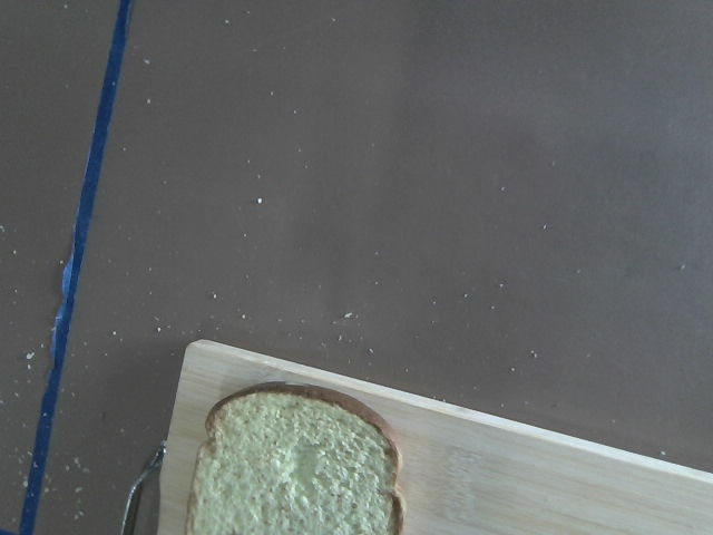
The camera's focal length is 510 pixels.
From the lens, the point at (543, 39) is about 27.5 cm away.
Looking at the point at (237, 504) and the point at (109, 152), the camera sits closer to the point at (237, 504).
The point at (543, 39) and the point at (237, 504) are 29.7 cm apart.
